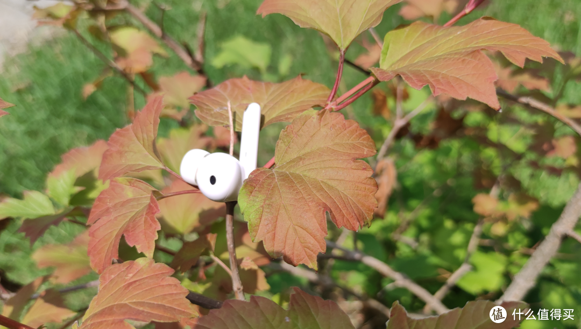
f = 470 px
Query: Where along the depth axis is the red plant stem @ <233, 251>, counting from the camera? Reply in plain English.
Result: 6 in or so.
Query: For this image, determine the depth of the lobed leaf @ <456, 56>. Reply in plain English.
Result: Roughly 5 in from the viewpoint.
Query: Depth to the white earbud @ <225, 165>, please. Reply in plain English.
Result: Approximately 5 in.
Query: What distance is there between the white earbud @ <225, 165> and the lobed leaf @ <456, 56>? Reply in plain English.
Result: They're about 3 in apart.
